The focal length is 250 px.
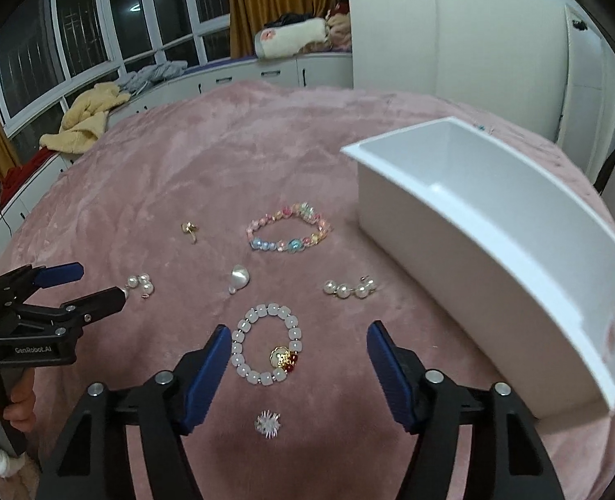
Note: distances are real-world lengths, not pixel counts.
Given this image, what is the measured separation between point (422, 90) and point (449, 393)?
1281 millimetres

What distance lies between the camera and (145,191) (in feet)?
0.990

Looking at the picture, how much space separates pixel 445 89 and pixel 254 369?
132.9cm

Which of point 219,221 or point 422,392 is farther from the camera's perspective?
point 219,221

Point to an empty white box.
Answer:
(485, 233)

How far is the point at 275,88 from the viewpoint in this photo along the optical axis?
24.73 inches

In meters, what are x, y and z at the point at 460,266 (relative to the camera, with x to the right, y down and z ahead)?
(0.105, 0.010, 0.149)

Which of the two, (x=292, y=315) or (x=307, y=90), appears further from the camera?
(x=307, y=90)

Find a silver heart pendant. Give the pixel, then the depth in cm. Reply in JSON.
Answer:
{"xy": [238, 276], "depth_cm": 22.3}

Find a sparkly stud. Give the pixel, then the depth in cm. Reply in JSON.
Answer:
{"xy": [267, 423], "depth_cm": 14.6}

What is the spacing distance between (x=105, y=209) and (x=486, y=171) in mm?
501

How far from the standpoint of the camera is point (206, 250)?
24.2 cm

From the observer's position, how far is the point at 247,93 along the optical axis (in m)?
0.544

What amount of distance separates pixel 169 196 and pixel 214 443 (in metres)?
0.292

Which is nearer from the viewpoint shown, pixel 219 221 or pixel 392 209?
pixel 392 209

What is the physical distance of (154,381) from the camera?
0.064 meters

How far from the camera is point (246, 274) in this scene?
0.744 ft

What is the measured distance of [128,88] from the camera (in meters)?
1.317

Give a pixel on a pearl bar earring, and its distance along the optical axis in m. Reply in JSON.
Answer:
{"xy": [350, 288], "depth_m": 0.215}

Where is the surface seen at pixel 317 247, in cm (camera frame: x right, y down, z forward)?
(1.0, -0.3, 24.8)

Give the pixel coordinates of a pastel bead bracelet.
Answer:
[287, 229]

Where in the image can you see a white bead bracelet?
(265, 348)

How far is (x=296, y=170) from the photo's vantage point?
334 millimetres
